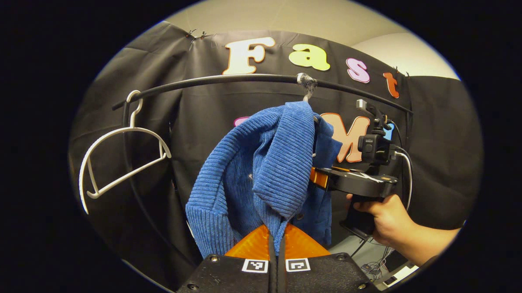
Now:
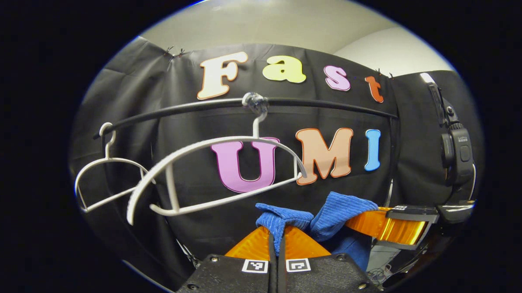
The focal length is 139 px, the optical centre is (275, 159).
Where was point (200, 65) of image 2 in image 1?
[225, 46]
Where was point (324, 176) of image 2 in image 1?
[340, 160]
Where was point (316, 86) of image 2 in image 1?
[338, 75]
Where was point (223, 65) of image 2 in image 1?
[250, 48]
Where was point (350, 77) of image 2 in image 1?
[370, 71]
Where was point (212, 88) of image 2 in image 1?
[238, 67]
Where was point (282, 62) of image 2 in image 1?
[307, 50]
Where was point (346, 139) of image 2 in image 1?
[363, 127]
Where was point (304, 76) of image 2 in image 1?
[328, 65]
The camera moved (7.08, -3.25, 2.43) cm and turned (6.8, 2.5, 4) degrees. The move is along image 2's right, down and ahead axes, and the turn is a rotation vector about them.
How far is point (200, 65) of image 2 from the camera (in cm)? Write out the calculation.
In image 1: (225, 46)
Lens distortion: too large to triangulate
Depth by eye ≈ 51.1 cm
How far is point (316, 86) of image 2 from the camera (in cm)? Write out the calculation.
In image 1: (338, 75)
Lens distortion: too large to triangulate
Depth by eye ≈ 63.3 cm
